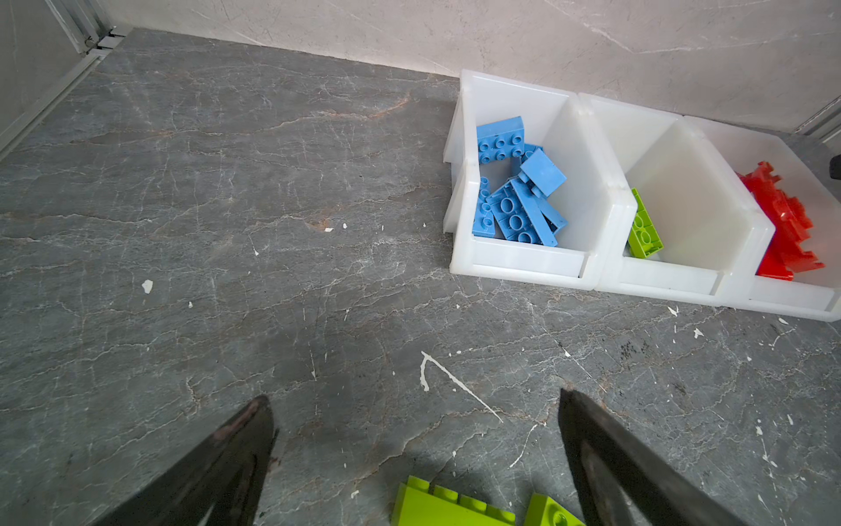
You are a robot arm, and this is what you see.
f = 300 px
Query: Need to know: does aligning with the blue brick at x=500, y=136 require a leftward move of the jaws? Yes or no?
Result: No.
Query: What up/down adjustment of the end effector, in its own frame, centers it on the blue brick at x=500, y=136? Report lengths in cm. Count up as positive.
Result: 5.0
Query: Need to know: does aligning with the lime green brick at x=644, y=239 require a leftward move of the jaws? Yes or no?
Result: No.
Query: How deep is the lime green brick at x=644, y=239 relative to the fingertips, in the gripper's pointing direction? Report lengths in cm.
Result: 20.3
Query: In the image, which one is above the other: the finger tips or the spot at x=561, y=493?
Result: The finger tips.
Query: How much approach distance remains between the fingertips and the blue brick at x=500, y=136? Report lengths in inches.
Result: 9.7
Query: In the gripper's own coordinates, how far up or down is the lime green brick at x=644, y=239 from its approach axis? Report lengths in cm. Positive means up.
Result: -3.7
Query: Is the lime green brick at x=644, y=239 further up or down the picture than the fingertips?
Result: Up.
